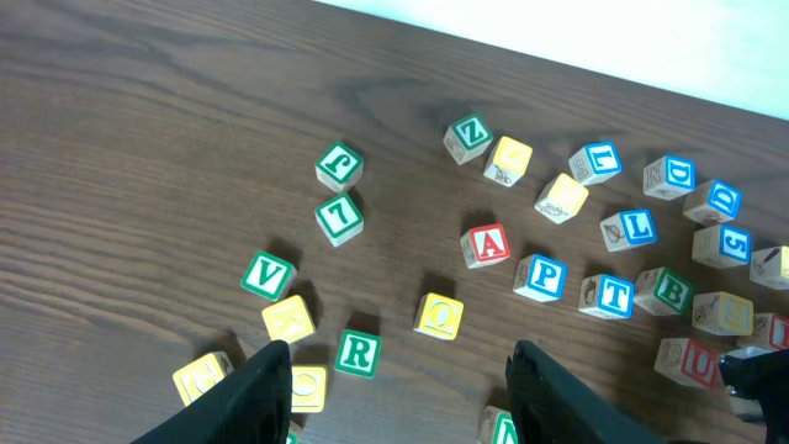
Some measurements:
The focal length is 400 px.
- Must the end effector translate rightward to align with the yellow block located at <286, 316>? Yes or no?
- No.
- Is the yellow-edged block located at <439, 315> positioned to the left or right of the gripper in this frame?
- Right.
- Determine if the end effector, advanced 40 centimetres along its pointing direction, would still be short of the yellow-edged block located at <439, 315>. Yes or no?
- No.
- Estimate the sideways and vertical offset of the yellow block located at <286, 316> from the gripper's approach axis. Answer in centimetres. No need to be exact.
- 8 centimetres to the left / 12 centimetres down.
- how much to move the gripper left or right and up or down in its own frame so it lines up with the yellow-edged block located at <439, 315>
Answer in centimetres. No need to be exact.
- 3 centimetres to the right / 13 centimetres down.
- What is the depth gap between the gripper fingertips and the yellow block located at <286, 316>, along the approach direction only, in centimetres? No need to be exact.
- 16 centimetres.
